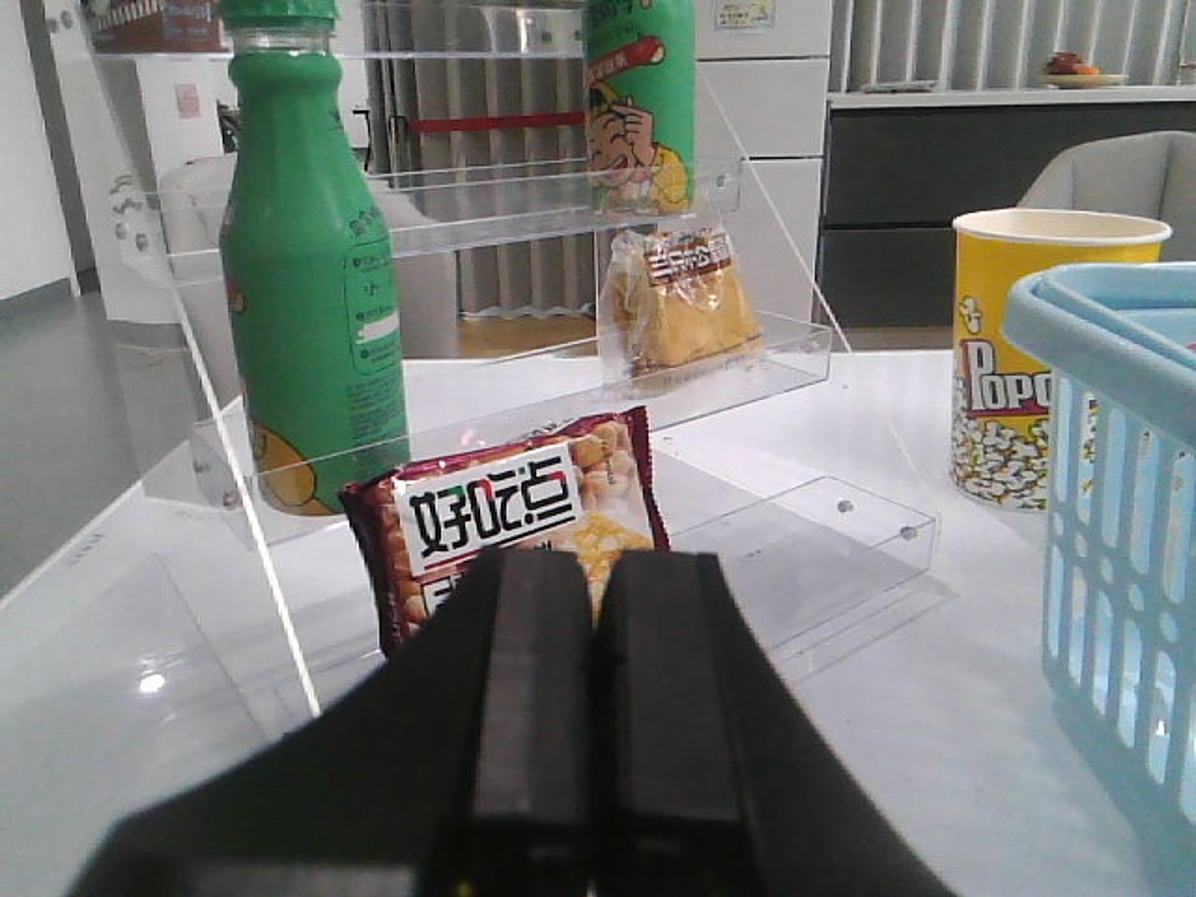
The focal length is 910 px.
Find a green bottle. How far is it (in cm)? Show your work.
Pixel: (309, 281)
Endpoints: (223, 264), (389, 241)
Apparent size = √((389 − 223)² + (264 − 241)²) = 168 px
Physical size ≈ 6.3 cm
Depth = focal length × physical size / apparent size = 910 × 6.3 / 168 = 34.1 cm
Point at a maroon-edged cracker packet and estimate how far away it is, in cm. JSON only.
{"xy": [514, 526], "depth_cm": 37.1}
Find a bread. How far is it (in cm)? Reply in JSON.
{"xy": [683, 301], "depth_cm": 49.6}
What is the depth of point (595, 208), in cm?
51.9
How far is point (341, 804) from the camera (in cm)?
6.6
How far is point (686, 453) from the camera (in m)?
0.703
